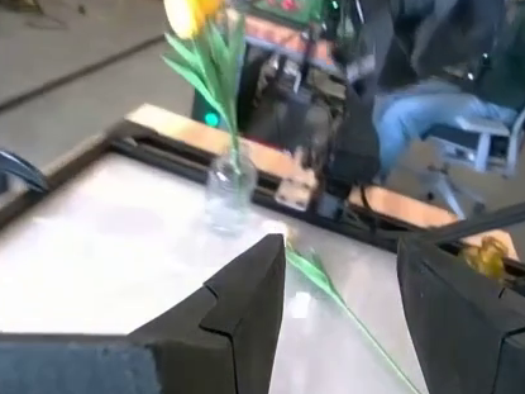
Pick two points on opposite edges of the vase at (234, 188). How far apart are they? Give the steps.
Physical size ≈ 6.4 cm
Edge pixels: (206, 188), (253, 188)
Size in the image = 253 - 206 = 47 px
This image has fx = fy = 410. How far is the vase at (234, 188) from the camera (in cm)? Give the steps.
Distance from the camera = focal length × physical size / size in the image = 410 × 6.4 / 47 = 55.8 cm
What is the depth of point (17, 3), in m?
3.299
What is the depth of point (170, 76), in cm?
300.2
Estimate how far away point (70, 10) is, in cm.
346.6
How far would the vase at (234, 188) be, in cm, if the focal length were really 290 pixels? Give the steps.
Distance from the camera = focal length × physical size / size in the image = 290 × 6.4 / 47 = 39.5 cm
